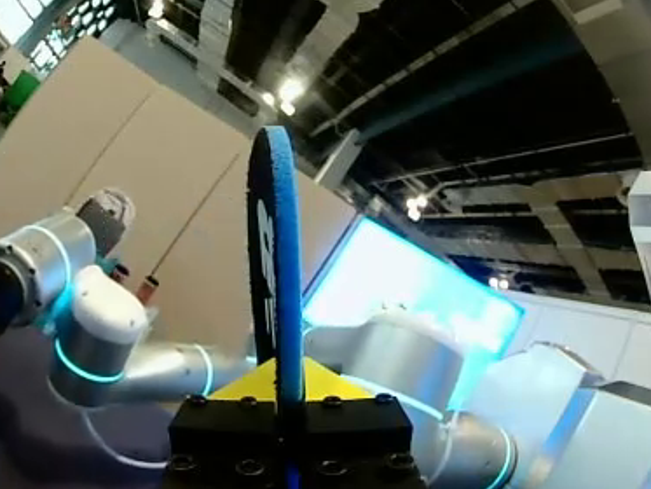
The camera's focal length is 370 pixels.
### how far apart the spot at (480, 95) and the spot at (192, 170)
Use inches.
193.6 in

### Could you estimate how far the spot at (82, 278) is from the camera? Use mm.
364 mm

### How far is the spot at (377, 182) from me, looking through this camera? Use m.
8.557 m

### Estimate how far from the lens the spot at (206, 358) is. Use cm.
48.1 cm

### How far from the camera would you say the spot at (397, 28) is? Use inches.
197.8 in

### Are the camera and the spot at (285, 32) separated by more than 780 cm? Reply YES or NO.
NO

